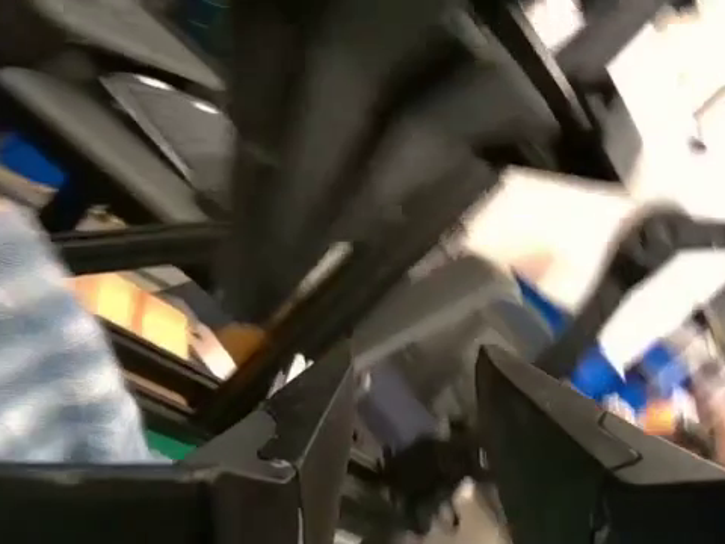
Give me the range from the camera to the point at 212,242. I need it in cm.
approximately 28.2 cm
Please report the distance between the lens and the point at 283,429. I need it in cm.
approximately 6.5 cm
Which one is less deep in the scene, the point at 159,148 or the point at 82,262?
the point at 82,262
Check whether the distance from the camera to the point at 100,103 exceeds 20 cm.
yes
What is the distance between the camera and the point at 216,231 (cm)?
approximately 28.3 cm
How much distance lies between the point at 216,231 and the point at 159,148, point to point (cm)?
approximately 34.3 cm
What distance is there between the point at 283,429 and the point at 82,262 (cm)?
approximately 24.5 cm
